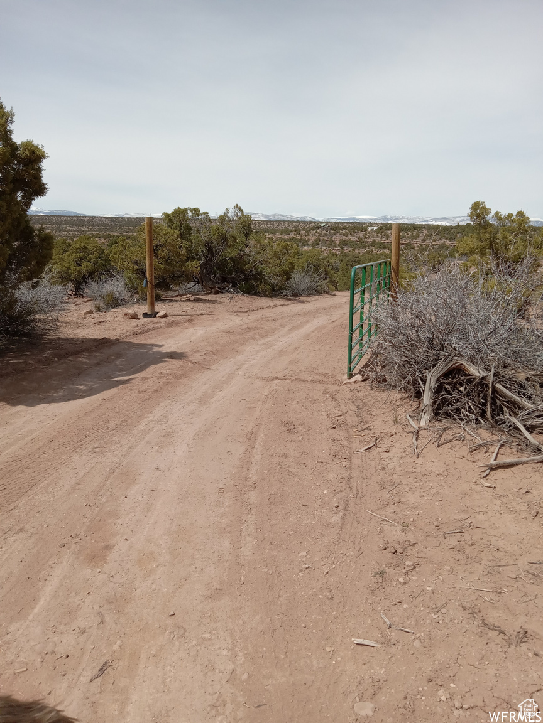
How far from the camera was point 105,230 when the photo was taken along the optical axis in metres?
57.4

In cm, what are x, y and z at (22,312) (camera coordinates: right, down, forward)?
(-501, -99, 1038)

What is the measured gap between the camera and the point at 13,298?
956 centimetres

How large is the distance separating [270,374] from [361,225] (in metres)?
73.0

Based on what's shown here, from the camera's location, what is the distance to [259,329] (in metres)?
11.9

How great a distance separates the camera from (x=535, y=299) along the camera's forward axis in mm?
6457

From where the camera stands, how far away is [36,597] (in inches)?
131

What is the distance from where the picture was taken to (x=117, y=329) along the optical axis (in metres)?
11.2

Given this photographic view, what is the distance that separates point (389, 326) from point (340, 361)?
2.44 m

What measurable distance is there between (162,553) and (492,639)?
220cm

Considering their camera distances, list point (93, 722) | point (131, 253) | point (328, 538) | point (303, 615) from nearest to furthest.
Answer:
point (93, 722) → point (303, 615) → point (328, 538) → point (131, 253)

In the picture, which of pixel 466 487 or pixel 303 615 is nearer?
pixel 303 615

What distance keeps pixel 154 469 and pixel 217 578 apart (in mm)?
1674

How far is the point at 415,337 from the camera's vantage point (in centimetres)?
599

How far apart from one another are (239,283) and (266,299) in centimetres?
149

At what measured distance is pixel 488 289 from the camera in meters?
6.51

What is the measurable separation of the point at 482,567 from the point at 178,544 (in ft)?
7.03

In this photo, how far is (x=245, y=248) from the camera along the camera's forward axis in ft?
61.5

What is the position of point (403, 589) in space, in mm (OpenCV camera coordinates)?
(855, 1479, 3342)

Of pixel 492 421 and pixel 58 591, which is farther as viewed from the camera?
pixel 492 421

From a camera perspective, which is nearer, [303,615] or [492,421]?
[303,615]

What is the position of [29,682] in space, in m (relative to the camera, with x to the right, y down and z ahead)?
(-1.30, 1.72, 2.75)

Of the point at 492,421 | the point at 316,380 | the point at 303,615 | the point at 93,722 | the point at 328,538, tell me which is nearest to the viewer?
the point at 93,722
